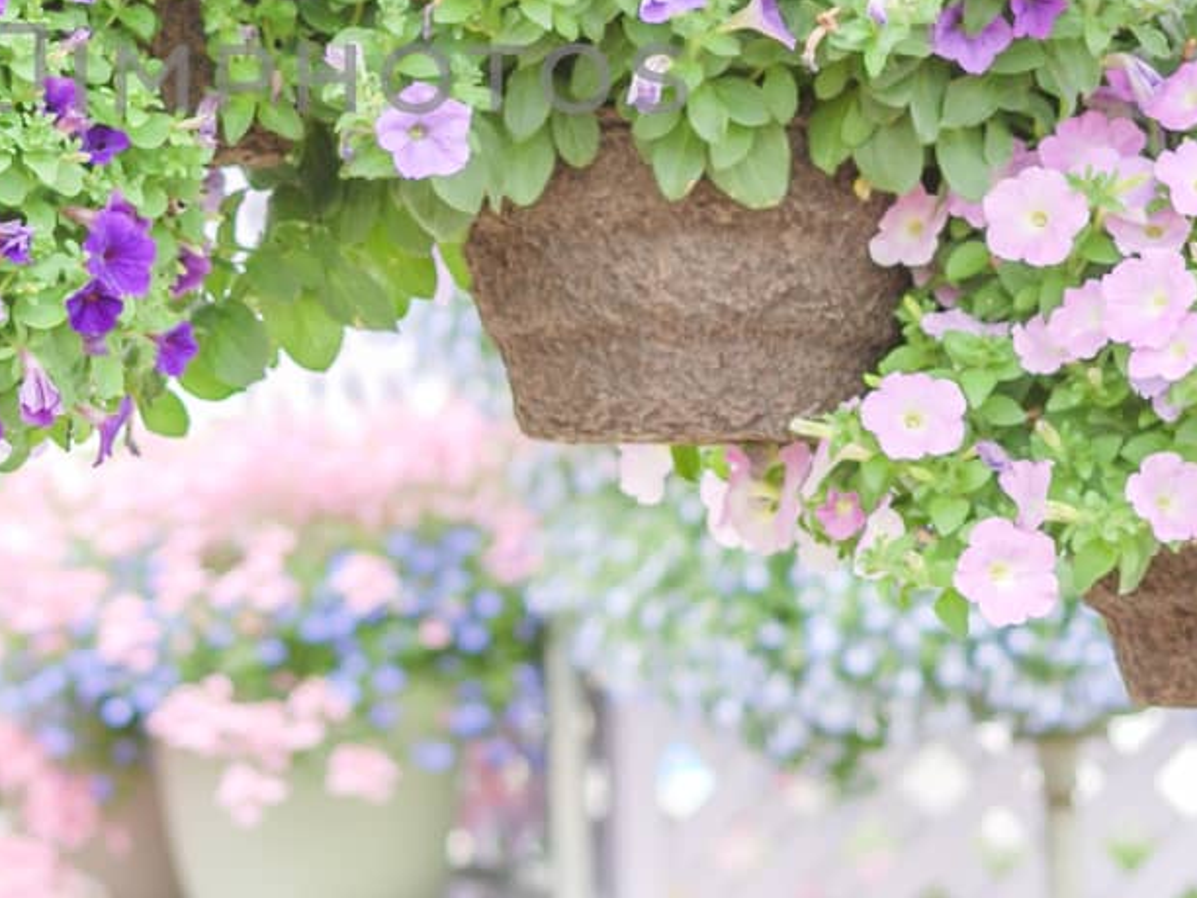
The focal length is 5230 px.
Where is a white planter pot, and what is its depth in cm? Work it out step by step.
Position in the image: (313, 850)
Edges: (177, 852), (444, 842)
Size in pixels = √((444 - 177)² + (852 - 842)²) = 267 px
True size ≈ 25.6 cm
Depth = focal length · true size / size in pixels = 5230 · 25.6 / 267 = 501.5 cm
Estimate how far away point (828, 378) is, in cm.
279.5
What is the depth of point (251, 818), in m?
4.831
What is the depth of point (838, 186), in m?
2.761
